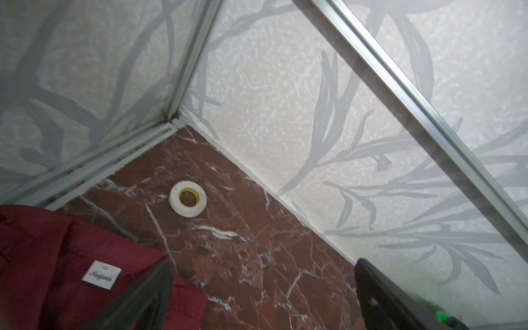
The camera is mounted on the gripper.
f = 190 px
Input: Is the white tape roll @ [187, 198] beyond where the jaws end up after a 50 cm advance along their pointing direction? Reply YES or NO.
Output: NO
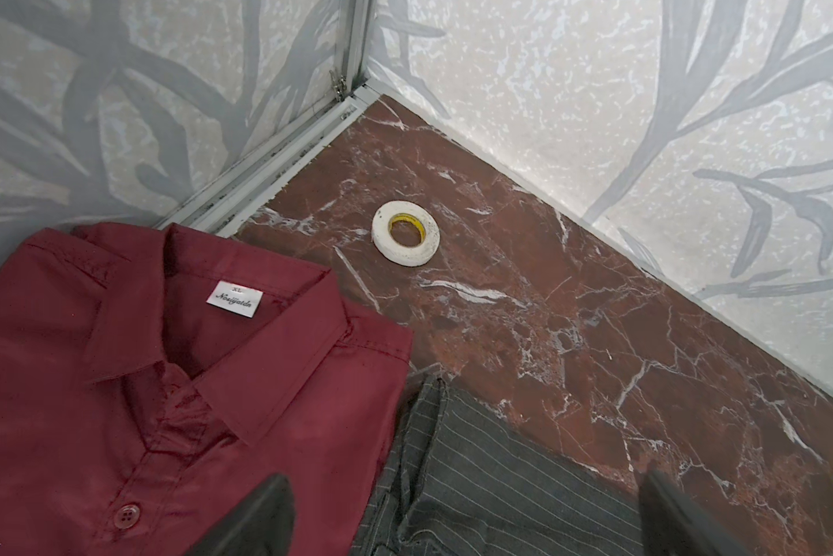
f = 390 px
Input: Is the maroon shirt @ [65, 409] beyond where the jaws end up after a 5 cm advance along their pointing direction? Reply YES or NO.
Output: YES
